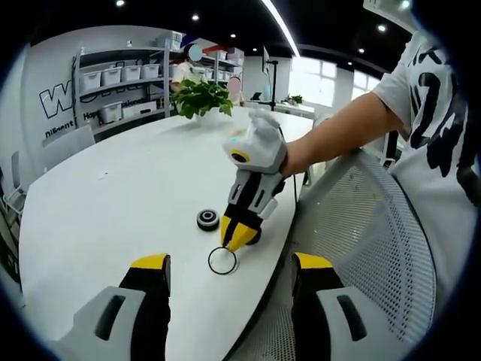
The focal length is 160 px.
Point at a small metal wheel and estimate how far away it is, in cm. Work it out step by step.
Location: (207, 217)
Edges: (208, 209), (208, 231)
Size in the image = 231 - 209 = 22 px
Actual size ≈ 4.1 cm
Depth = focal length · actual size / size in the image = 160 · 4.1 / 22 = 29.8 cm
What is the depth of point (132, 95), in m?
2.041
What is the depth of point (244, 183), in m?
0.250
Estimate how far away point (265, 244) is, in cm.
26.4
